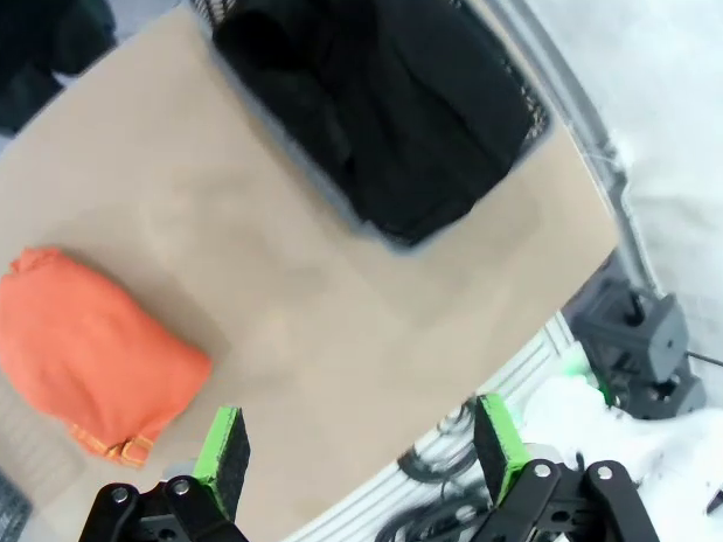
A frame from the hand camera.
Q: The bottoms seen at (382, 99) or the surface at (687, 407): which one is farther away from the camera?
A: surface at (687, 407)
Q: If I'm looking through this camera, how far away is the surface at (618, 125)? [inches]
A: 56.6
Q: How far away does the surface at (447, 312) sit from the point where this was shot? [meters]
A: 0.497
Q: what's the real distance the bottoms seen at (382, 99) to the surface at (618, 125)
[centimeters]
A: 164.4
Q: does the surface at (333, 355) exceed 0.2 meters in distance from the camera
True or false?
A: true
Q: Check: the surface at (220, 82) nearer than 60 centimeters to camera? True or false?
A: true
